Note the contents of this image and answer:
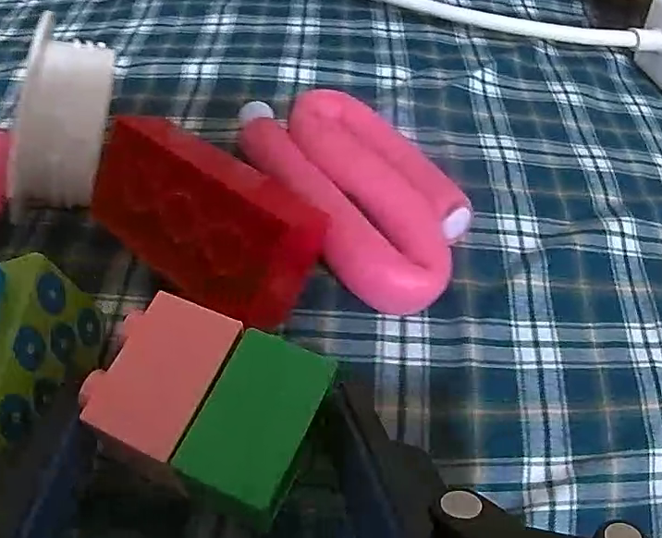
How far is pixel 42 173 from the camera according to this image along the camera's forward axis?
0.447ft

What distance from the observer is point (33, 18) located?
245mm

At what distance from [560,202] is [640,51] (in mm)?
123

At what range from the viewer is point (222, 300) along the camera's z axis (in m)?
0.137

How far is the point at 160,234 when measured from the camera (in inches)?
5.59

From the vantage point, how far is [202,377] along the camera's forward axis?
0.332ft

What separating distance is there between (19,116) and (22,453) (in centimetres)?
8.7

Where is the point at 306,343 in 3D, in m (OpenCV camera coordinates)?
(-0.006, 0.019, 0.146)

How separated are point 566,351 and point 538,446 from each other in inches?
1.16

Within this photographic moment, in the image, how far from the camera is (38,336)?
0.108 meters

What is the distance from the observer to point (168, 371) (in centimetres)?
10.1

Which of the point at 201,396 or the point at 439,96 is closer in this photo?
the point at 201,396

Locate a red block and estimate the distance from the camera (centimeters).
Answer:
(203,226), 13.5 centimeters

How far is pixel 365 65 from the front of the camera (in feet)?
0.730

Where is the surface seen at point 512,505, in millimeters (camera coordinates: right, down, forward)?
(45, 55, 122)

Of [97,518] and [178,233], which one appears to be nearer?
[97,518]

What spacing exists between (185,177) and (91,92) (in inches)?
1.40

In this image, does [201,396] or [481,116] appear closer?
[201,396]

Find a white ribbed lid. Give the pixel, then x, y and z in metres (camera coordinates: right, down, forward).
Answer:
(60, 125), at (-0.068, -0.037, 0.131)

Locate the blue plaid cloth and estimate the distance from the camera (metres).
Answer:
(629, 291), 0.161 metres
